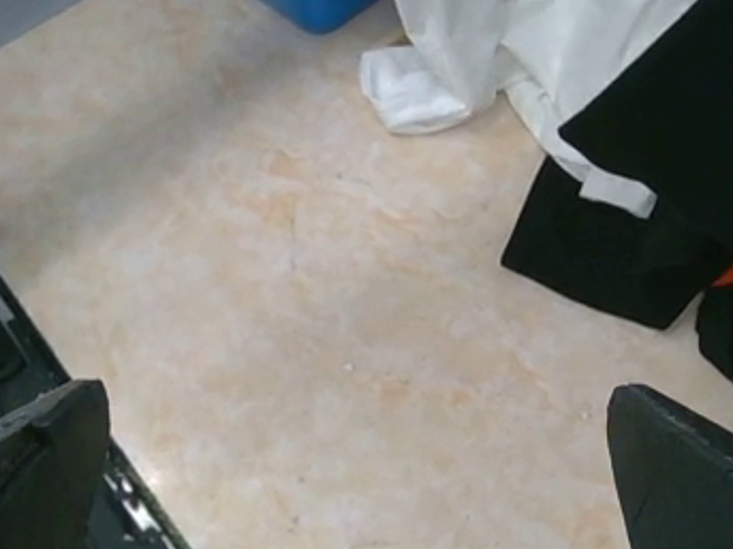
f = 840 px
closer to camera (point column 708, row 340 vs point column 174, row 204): point column 708, row 340
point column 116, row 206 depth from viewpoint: 72.6cm
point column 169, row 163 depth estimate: 74.5cm
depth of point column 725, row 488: 10.0cm
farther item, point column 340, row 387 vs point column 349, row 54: point column 349, row 54
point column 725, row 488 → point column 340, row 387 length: 52.4cm
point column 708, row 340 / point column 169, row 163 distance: 46.8cm
